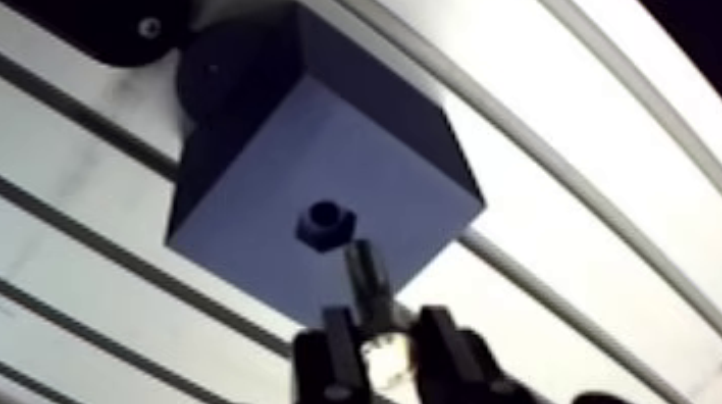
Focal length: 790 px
The distance from the camera to pixel (233,321) minus the distance to pixel (54,162) comes out to 5.9 centimetres.
In this image, the depth of pixel (441,333) is roughly 16.2 centimetres.
Of pixel (535,333) and the blue block located at (262,154), the more distant from the viewpoint is pixel (535,333).
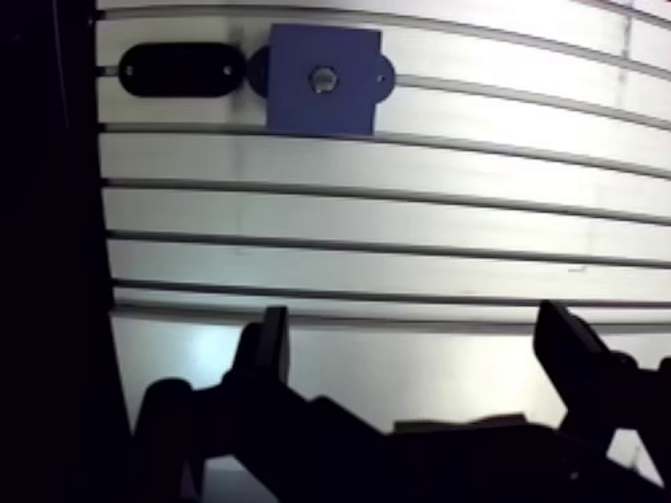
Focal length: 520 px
In this image, the depth of the slotted aluminium table located at (429,241) is roughly 46.1 centimetres.
Of the blue block located at (342,106) and pixel (533,379), the more distant from the viewpoint is pixel (533,379).
